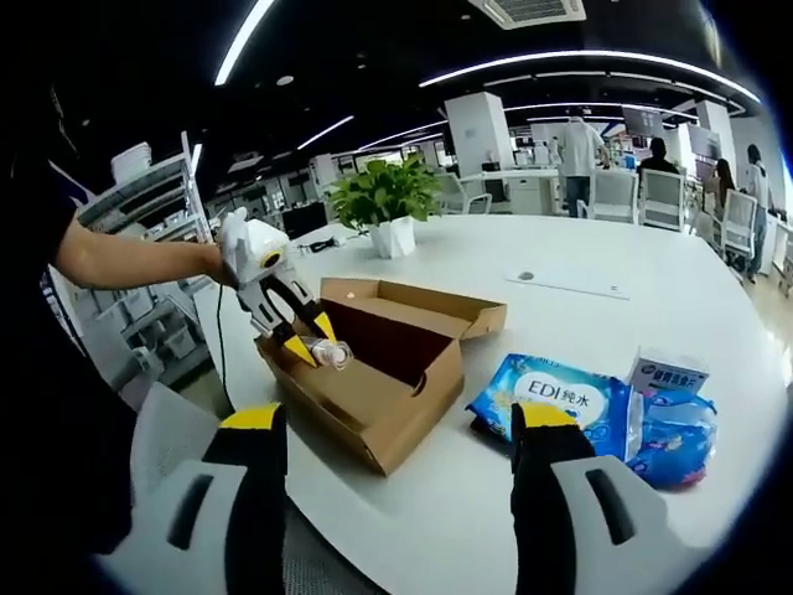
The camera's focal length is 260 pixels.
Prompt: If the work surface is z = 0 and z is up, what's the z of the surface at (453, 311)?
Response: Roughly 2.2 centimetres.

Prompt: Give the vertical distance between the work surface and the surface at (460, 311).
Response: Roughly 2.4 centimetres.

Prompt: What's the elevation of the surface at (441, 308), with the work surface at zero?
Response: Roughly 2.2 centimetres.

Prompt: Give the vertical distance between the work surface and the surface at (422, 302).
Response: Roughly 2.6 centimetres.

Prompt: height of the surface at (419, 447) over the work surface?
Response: Roughly 0.0 centimetres.

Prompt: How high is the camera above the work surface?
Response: Roughly 27.7 centimetres.

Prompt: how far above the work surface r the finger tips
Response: Roughly 17.0 centimetres.

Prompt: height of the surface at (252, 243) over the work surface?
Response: Roughly 25.1 centimetres.

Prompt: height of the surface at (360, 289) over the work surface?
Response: Roughly 5.7 centimetres.

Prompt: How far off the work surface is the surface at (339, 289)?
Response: Roughly 8.3 centimetres.

